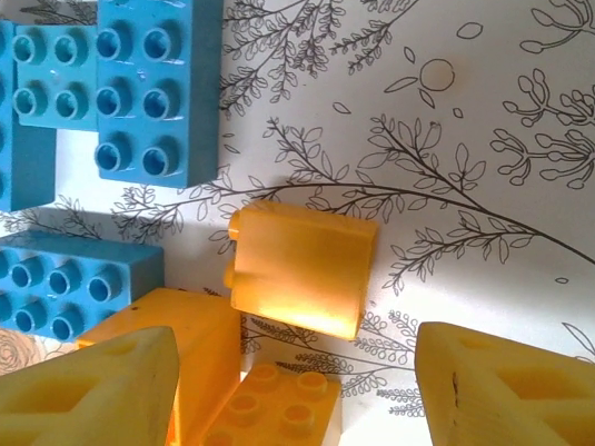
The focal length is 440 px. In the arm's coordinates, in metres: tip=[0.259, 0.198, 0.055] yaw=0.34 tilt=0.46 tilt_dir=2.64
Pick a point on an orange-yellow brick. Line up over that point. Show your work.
Orange-yellow brick: pixel (299, 268)
Spot straight below the gripper: (327, 297)
Offset right in the image ≈ -0.008 m
Offset up in the image ≈ 0.008 m
Image right, in the arm's axes = (cos(yaw), sin(yaw)) = (cos(0.34), sin(0.34)) = (0.943, 0.333)
Image up, in the arm's axes = (-sin(yaw), cos(yaw)) = (-0.333, 0.943)
Move = offset right × image right + offset up × image up = -0.008 × (0.943, 0.333) + 0.008 × (-0.333, 0.943) = (-0.010, 0.005) m
New position = tip + move = (0.259, 0.198) + (-0.010, 0.005) = (0.249, 0.203) m
Length of the move = √((-0.010)² + 0.005²) = 0.011 m
Lined up before the move (within 0.02 m)? 0.011 < 0.02, so yes
